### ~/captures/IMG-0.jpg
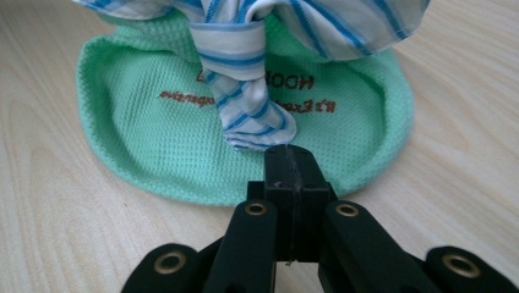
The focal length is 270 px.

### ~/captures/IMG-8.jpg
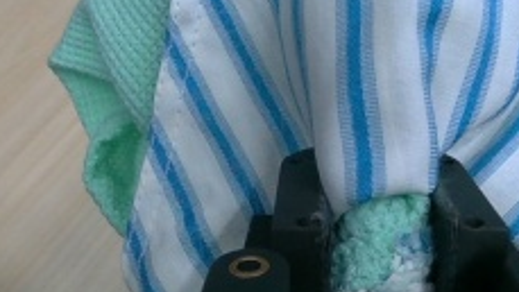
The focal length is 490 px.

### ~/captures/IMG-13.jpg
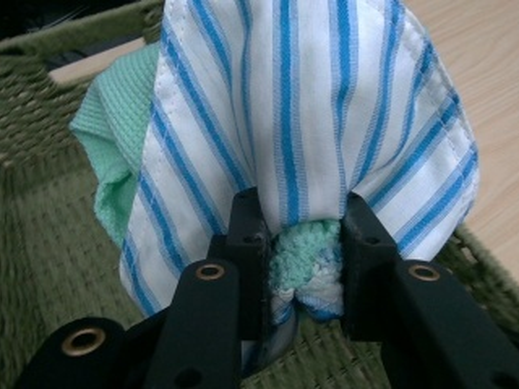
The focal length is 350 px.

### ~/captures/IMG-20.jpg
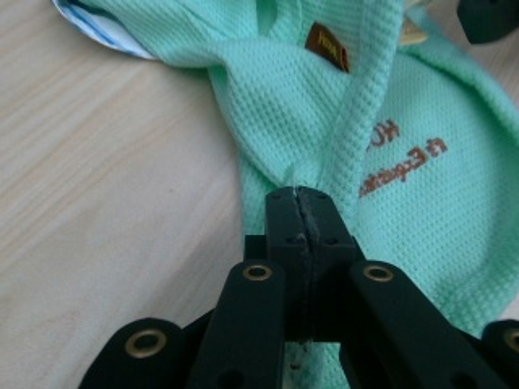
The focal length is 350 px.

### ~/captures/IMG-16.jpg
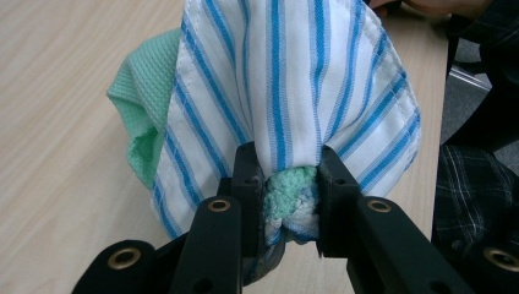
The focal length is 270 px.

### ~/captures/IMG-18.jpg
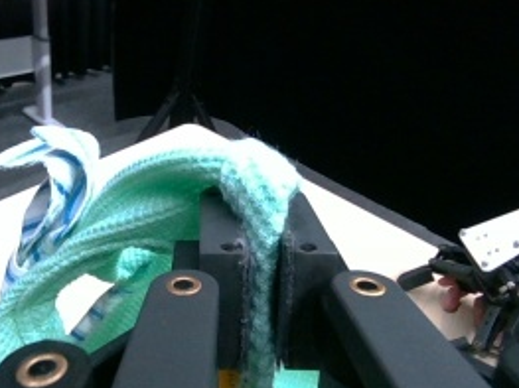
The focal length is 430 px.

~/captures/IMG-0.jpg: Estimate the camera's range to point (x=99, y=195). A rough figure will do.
131 millimetres
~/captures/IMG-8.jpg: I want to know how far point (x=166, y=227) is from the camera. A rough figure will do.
116 millimetres
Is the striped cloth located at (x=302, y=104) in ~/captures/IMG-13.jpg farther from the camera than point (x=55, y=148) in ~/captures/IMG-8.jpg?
no
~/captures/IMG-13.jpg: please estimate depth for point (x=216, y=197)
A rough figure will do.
115 millimetres
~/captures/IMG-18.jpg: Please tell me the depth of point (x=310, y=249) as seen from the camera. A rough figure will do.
84 millimetres
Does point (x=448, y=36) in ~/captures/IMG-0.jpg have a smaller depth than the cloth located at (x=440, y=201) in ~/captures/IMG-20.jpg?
no
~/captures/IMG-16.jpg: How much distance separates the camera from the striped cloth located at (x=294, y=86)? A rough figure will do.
87 millimetres
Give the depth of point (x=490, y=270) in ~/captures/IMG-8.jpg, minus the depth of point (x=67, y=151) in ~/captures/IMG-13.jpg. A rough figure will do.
-275 millimetres
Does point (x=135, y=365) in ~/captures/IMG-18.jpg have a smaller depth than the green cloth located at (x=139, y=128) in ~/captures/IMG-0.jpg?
yes
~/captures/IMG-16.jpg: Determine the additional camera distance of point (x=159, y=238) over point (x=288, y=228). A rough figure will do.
92 millimetres
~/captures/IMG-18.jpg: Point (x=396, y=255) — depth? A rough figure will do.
594 millimetres
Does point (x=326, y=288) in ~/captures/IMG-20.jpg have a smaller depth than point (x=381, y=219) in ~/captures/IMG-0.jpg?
yes
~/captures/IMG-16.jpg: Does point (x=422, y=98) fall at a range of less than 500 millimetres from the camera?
yes
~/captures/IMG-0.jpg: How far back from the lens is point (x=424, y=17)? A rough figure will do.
168 millimetres
